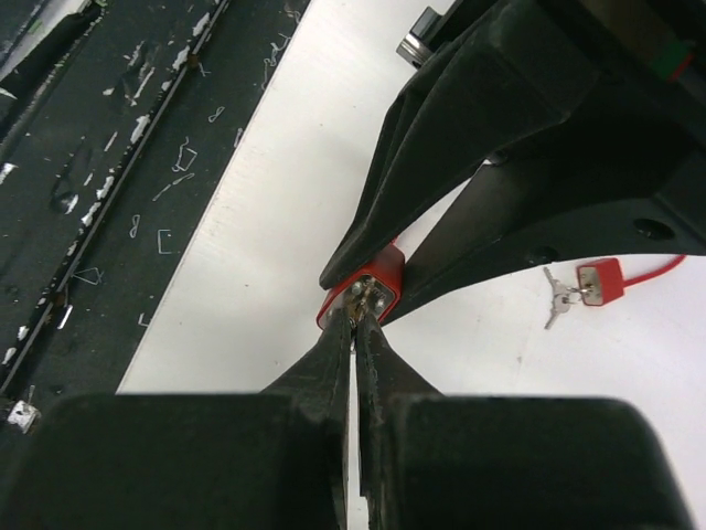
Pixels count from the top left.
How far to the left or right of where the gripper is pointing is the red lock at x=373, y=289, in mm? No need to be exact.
6 millimeters to the right.
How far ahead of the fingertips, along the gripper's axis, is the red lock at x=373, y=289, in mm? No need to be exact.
11 millimeters.
